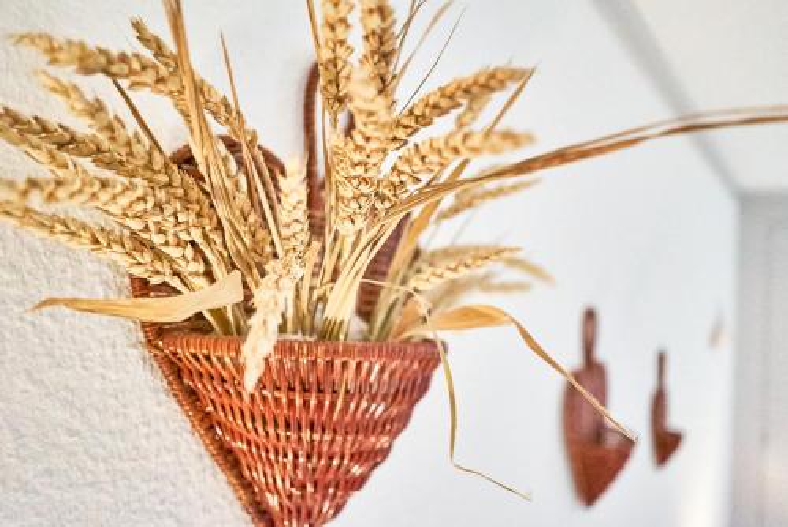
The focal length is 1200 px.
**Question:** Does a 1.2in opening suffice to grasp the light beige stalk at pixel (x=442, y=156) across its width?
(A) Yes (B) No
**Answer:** (A)

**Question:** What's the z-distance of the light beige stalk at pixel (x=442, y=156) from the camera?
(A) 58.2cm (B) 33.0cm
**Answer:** (A)

